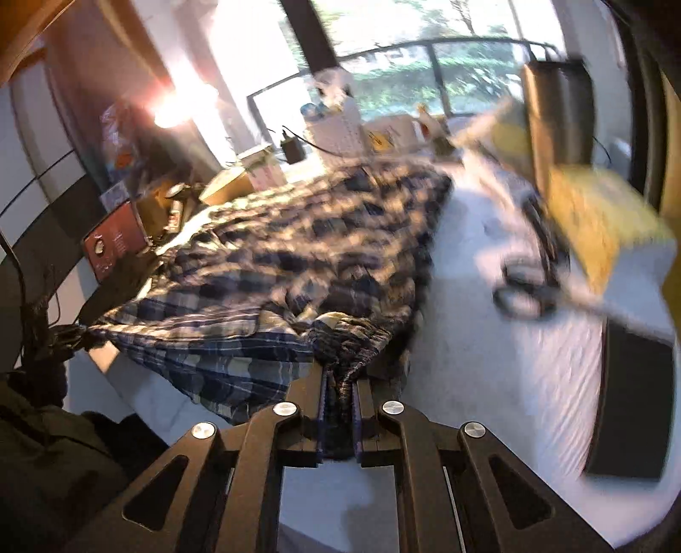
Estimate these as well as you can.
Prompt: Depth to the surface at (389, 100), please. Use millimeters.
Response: Roughly 1586 mm

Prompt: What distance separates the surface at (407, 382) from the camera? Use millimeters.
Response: Roughly 156 mm

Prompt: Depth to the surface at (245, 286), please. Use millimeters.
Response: Roughly 252 mm

